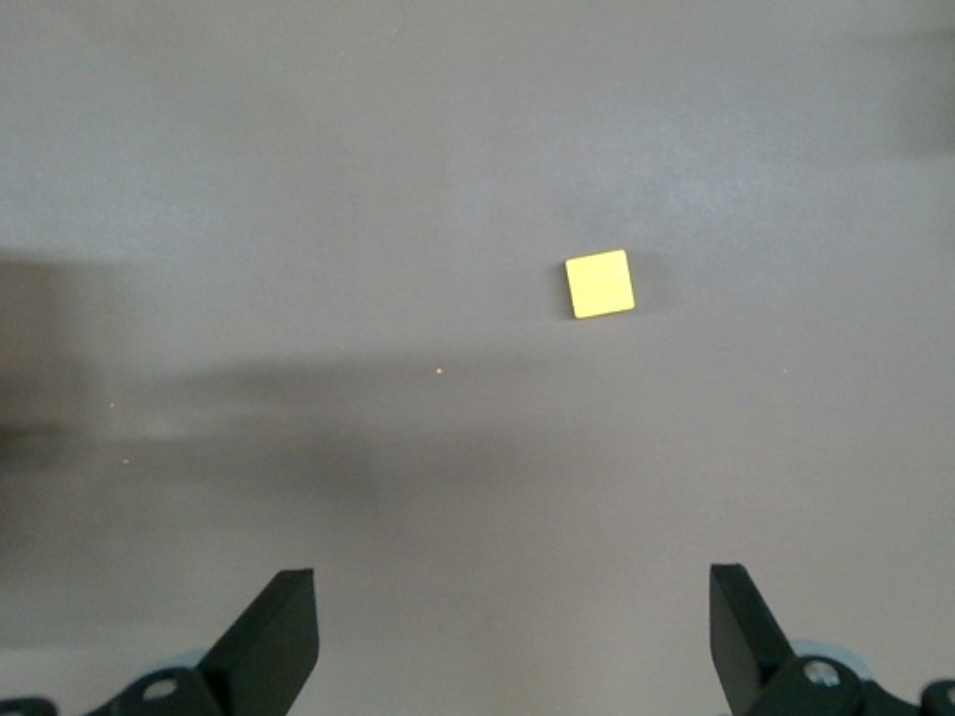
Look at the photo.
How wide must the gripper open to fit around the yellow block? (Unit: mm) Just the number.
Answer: 52
